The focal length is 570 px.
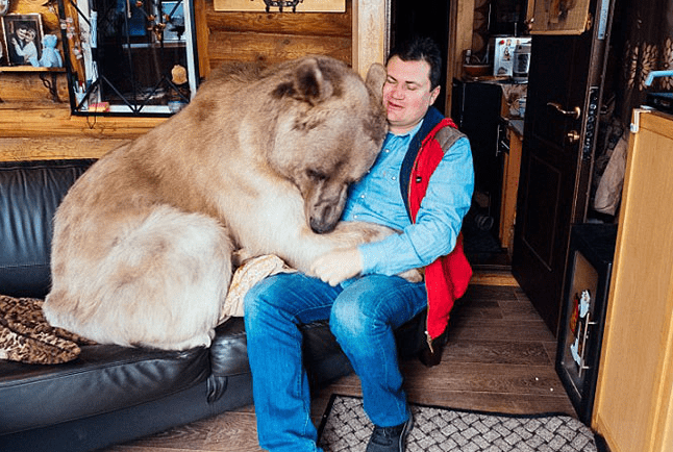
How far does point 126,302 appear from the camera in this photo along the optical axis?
198 cm

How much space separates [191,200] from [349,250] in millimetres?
626

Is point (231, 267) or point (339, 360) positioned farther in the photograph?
point (339, 360)

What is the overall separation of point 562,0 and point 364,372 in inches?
88.1

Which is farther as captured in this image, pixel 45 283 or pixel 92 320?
pixel 45 283

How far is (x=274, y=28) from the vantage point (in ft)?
12.9

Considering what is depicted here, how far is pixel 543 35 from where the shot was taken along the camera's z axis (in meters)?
3.28

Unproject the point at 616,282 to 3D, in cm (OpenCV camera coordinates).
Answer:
(102, 21, 209)

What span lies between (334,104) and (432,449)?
4.52 ft

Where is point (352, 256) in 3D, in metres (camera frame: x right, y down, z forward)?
(0.06, 0.11, 2.03)

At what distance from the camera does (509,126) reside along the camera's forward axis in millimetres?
4295

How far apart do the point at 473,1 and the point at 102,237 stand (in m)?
5.69

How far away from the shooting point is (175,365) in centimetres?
200

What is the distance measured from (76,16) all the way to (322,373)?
132 inches

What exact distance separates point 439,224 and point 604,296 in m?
0.70

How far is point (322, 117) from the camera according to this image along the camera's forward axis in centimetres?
191

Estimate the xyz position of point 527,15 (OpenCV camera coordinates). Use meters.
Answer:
(1.94, -2.14, 5.74)

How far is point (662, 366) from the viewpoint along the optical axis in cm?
168

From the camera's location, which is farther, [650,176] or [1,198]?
[1,198]

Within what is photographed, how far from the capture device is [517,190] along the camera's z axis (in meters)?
4.04

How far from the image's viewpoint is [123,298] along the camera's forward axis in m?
1.97
